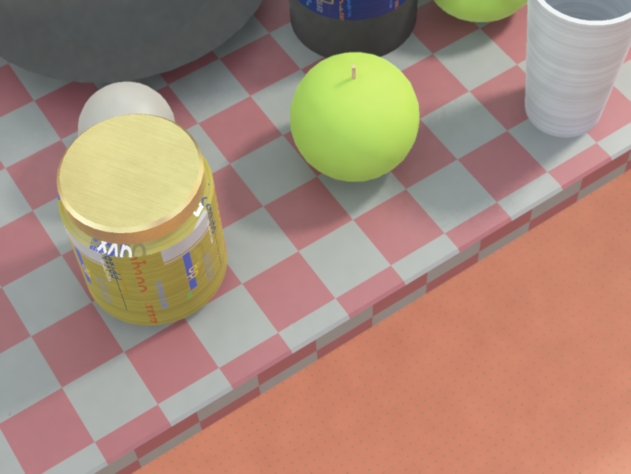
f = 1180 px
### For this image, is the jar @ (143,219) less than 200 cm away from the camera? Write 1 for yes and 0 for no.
1

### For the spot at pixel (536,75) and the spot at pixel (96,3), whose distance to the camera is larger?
The spot at pixel (96,3).

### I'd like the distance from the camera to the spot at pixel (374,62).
70.2 cm.

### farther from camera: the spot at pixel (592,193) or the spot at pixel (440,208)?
The spot at pixel (592,193).

